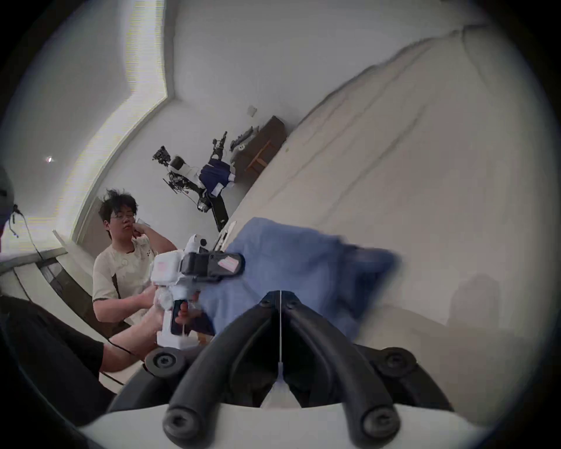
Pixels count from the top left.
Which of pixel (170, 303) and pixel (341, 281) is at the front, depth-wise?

pixel (341, 281)

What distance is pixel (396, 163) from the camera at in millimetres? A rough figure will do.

182

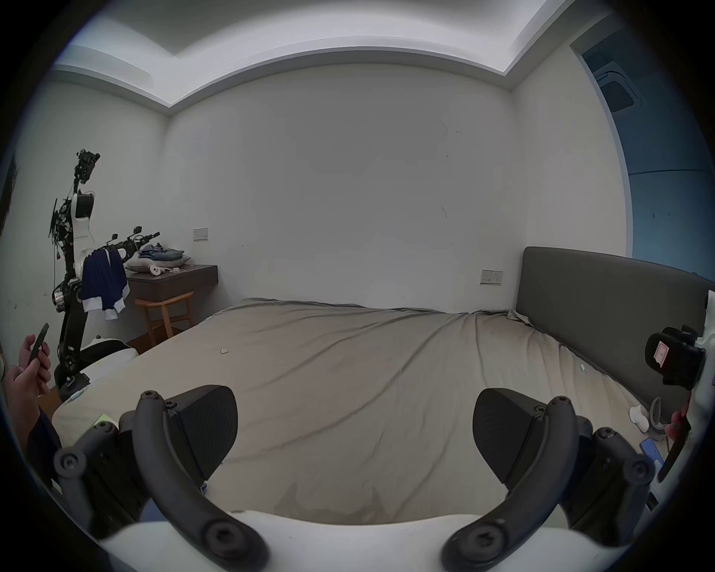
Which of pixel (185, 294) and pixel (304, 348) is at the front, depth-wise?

pixel (304, 348)

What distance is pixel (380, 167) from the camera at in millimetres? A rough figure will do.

1195

